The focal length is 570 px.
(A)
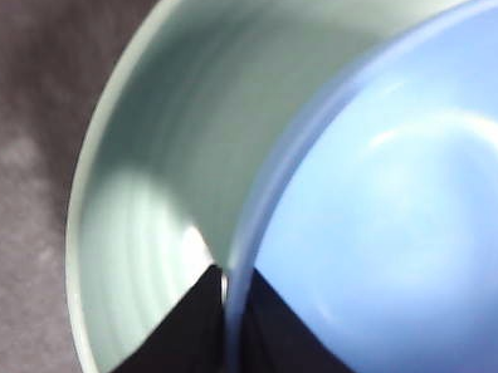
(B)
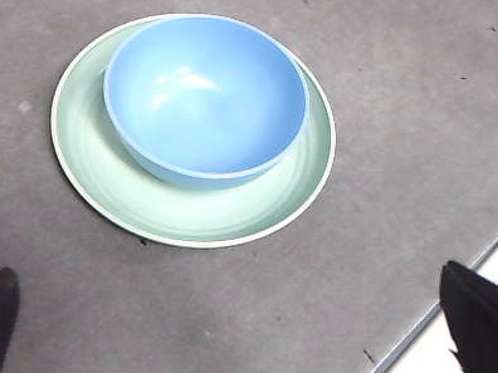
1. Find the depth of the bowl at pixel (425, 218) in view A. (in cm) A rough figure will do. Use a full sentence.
In camera coordinates, the bowl at pixel (425, 218) in view A has a depth of 17 cm.
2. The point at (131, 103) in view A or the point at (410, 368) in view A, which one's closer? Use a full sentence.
Between the point at (410, 368) in view A and the point at (131, 103) in view A, the one closer to the camera is the point at (131, 103) in view A.
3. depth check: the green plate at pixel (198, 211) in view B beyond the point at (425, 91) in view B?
no
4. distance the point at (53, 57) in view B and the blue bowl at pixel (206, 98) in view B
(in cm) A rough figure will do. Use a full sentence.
From the point at (53, 57) in view B to the blue bowl at pixel (206, 98) in view B it is 12 cm.
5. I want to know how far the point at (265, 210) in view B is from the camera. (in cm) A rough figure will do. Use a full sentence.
The photo places the point at (265, 210) in view B at a depth of 39 cm.
